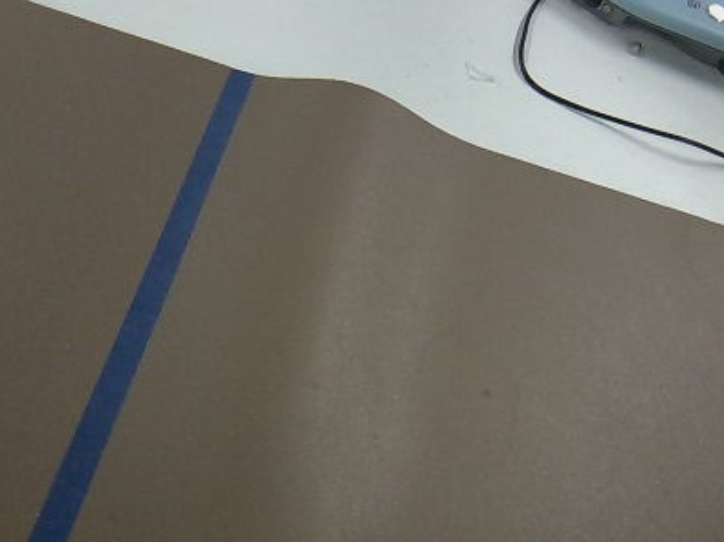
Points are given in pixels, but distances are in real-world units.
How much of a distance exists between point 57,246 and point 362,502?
0.135 metres

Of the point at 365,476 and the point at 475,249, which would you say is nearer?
the point at 365,476

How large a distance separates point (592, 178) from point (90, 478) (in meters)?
0.377

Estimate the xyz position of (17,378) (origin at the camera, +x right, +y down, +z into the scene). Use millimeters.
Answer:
(-106, 33, 265)

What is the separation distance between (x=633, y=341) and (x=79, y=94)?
23.3 cm

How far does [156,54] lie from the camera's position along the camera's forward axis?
0.357 meters

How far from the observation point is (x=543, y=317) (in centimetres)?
32.2

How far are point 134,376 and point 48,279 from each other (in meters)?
0.046

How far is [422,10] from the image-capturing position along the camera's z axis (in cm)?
58.5

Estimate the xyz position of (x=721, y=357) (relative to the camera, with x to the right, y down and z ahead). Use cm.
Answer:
(14.1, 3.4, 33.0)

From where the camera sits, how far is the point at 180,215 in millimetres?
313

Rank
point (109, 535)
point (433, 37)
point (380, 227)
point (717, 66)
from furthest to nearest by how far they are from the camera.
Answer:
point (717, 66)
point (433, 37)
point (380, 227)
point (109, 535)

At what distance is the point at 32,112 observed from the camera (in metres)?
0.325

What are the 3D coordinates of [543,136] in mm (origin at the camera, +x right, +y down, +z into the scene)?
(115, -85, 543)

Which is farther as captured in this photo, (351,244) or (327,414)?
(351,244)

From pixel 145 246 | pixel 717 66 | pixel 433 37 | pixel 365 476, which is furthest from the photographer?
pixel 717 66

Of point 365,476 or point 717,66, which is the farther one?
point 717,66

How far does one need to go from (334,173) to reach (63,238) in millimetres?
105

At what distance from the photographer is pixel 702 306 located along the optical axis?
34.3cm

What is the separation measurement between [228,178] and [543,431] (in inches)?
5.89

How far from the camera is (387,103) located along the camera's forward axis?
369mm

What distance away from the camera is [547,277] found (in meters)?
0.334

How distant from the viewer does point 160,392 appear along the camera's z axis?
27.2cm
